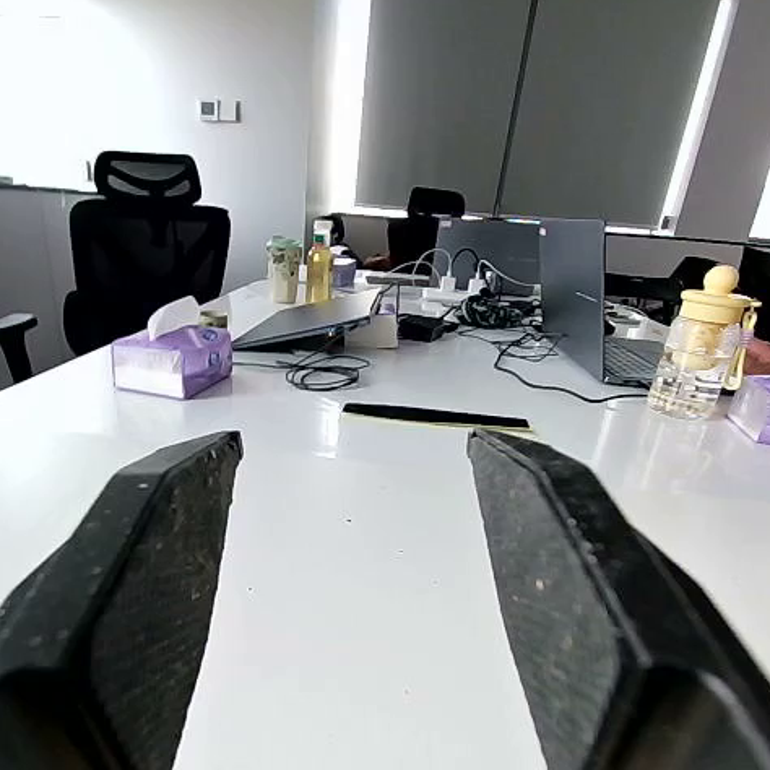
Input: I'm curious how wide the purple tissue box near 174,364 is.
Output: About 7.9 cm.
